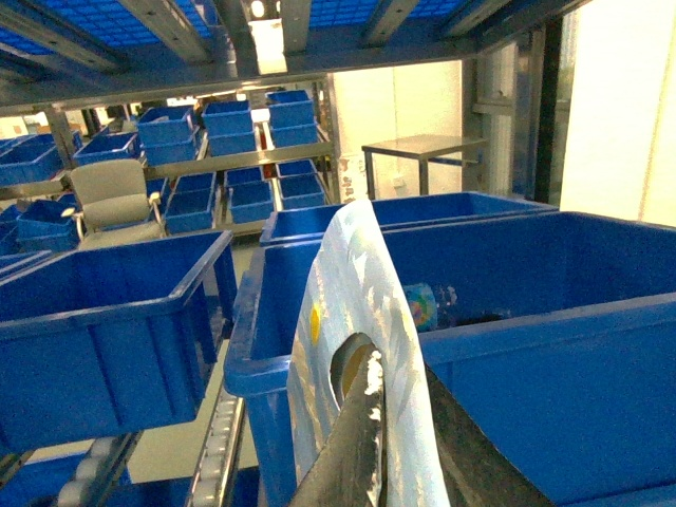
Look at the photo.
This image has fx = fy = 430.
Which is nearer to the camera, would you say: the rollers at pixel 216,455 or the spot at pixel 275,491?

Looks like the spot at pixel 275,491.

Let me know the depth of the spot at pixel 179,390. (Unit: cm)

Roughly 52.2 centimeters from the viewpoint.

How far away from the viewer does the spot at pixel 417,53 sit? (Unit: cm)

It's 80.3 centimeters away.

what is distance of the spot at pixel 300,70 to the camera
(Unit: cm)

About 76.8 centimeters.

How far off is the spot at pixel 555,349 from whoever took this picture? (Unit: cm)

About 28.3 centimeters from the camera.

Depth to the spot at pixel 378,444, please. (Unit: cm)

Somewhere near 6.9 centimeters.

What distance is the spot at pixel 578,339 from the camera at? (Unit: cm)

The depth is 28.5 centimeters.

